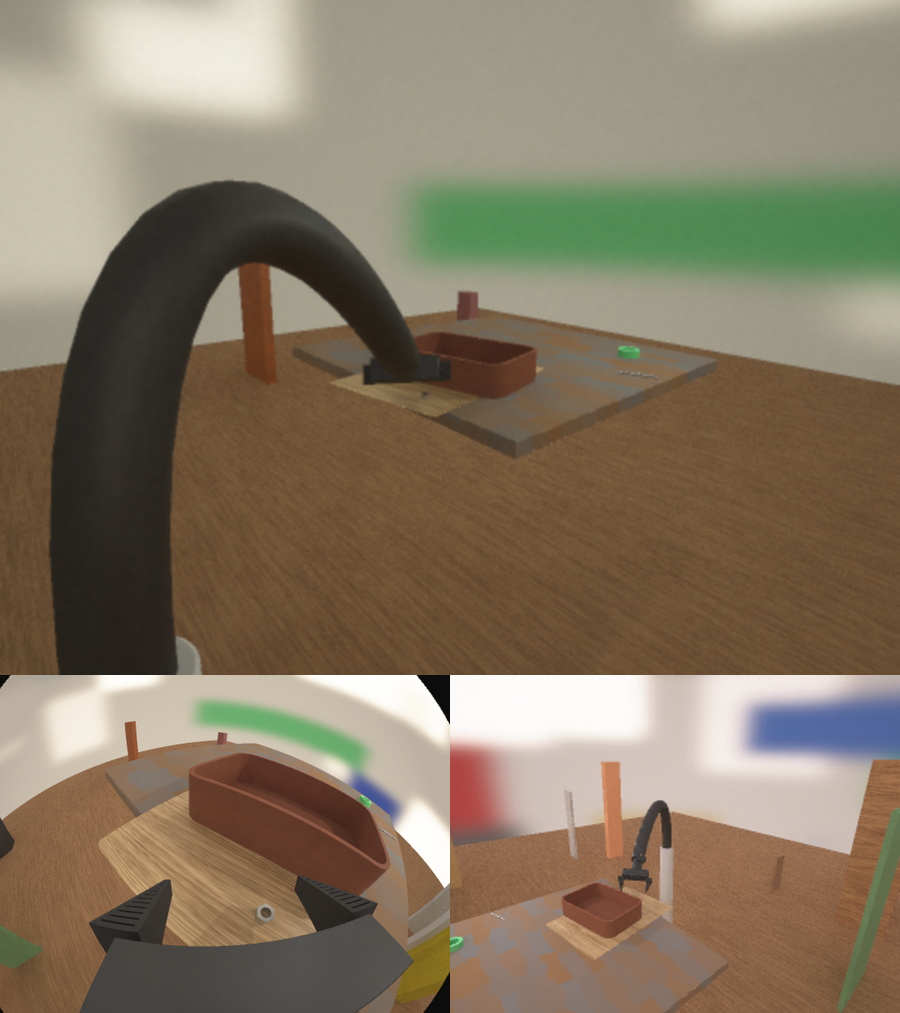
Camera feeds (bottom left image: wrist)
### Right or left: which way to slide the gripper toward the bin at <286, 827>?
right

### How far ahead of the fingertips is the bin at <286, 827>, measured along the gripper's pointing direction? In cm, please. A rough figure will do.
4 cm

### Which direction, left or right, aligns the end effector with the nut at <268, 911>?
right

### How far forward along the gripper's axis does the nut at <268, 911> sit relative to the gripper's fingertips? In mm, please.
5 mm

